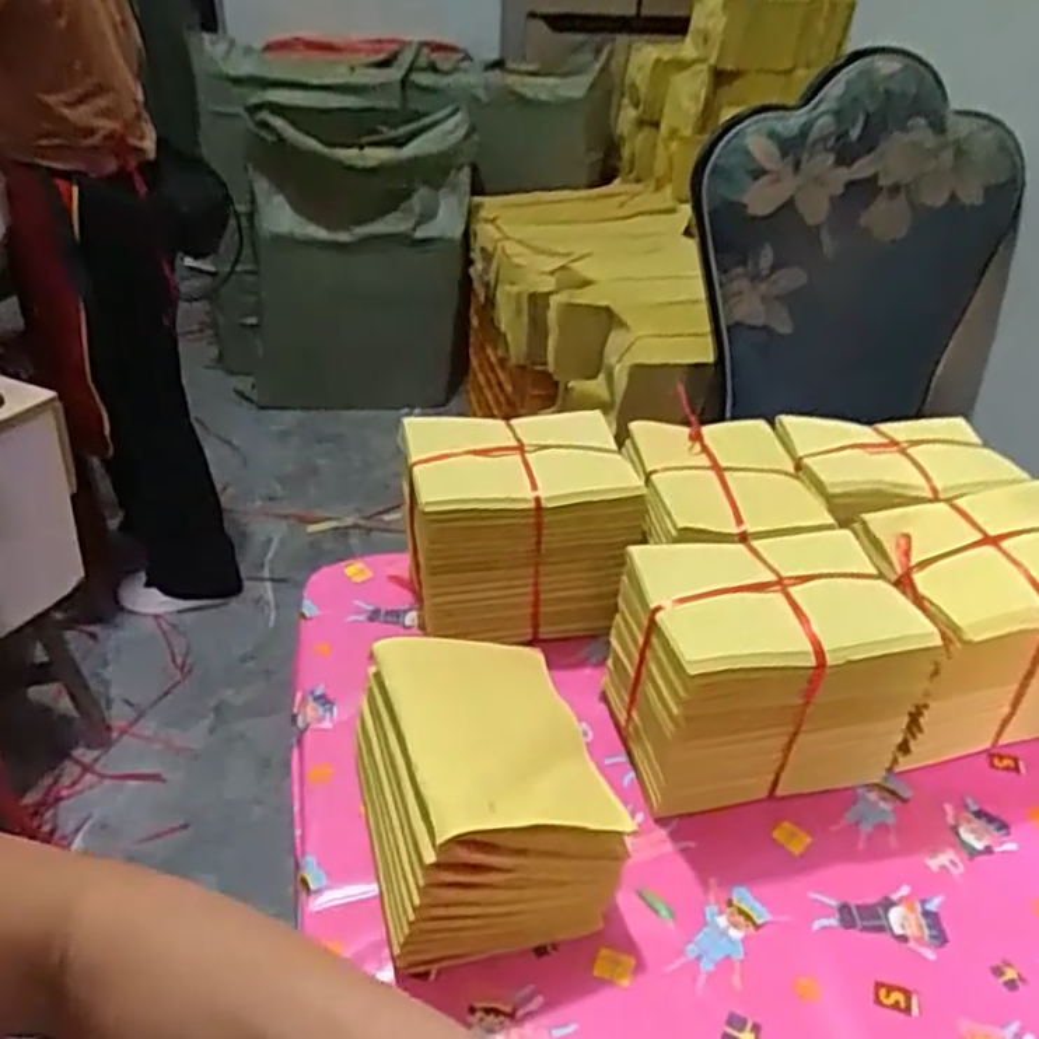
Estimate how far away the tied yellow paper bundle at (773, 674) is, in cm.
63.9
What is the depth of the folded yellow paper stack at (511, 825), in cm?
56.9
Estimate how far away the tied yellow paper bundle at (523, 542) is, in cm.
74.5
